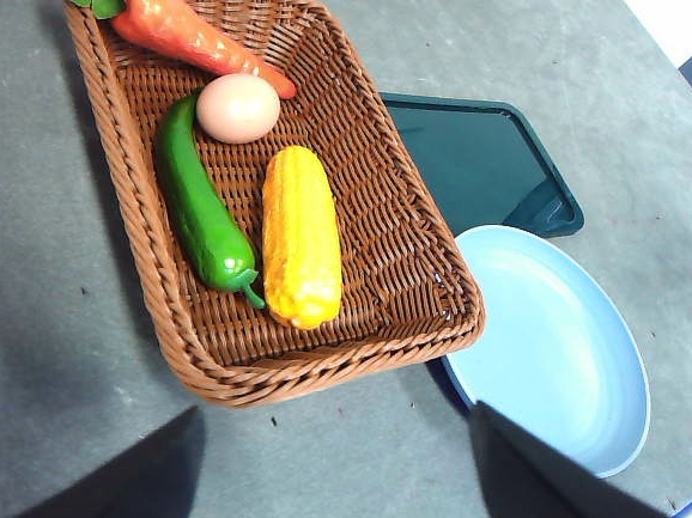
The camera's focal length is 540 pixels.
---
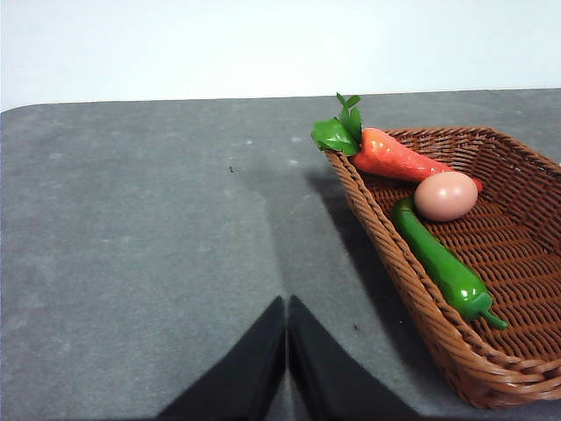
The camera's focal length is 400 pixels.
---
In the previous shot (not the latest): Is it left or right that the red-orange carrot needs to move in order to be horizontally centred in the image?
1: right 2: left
1: right
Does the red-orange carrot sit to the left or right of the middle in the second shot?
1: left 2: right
2: right
